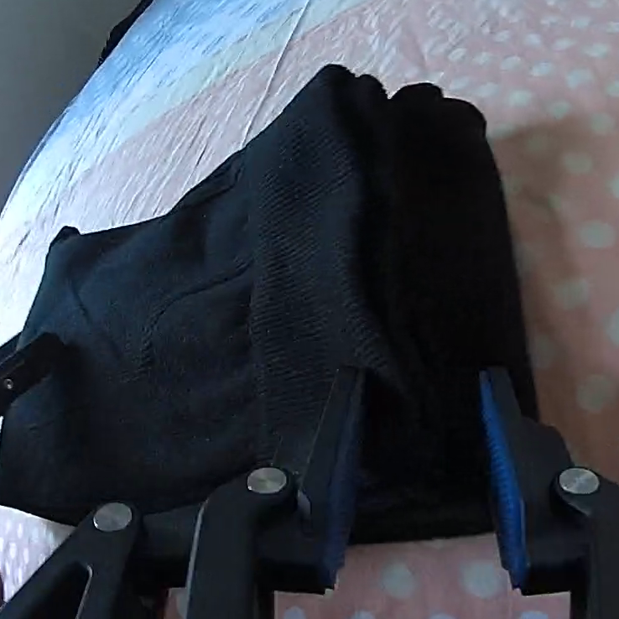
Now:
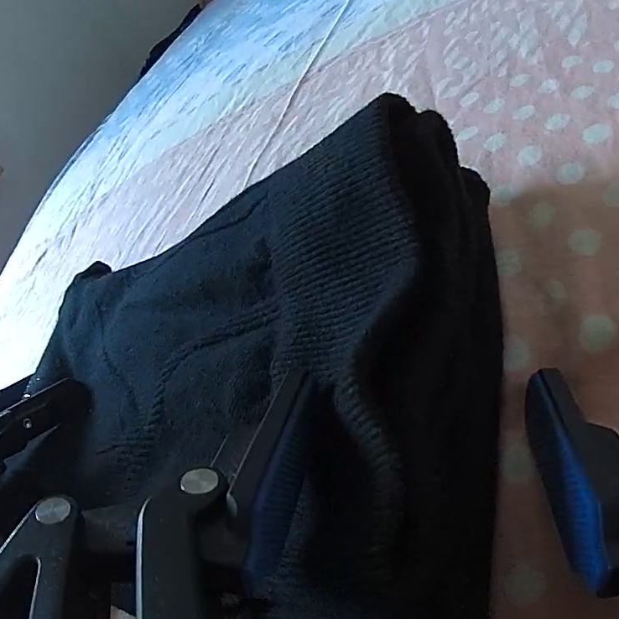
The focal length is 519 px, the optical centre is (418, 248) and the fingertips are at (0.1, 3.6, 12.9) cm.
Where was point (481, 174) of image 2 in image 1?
[478, 114]
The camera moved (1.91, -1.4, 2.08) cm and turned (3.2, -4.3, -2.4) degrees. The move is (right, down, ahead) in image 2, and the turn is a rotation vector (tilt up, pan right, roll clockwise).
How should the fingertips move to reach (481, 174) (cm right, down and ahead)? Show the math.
Match in image 1: (478, 114)
Lens distortion: small
Without the rotation = (478, 114) rotated by (-3.2, 4.3, 2.4) degrees = (522, 147)
Shift in x = 522 - 481 = 41 px
Pixels from centre = 522 - 418 = 104 px
Depth = (focal length × move right - pixels from centre × move ahead) / shift = (519 × 1.91 - 104 × 2.08) / 41 = (991.29 - 216.32) / 41 = 774.97 / 41 = 18.9 cm
Right of the camera = (x - centre x) × depth / focal length = (481 - 418) × 18.9 / 519 = 2.3 cm
Down from the camera = (y - centre y) × depth / focal length = (174 - 248) × 18.9 / 519 = -2.7 cm
Offset = (right, down, depth) - fingertips = (2.3, -2.7, 18.9) - (0.1, 3.6, 12.9) = (2.2, -6.3, 6.0) cm
Is that point where the fingertips would close? no
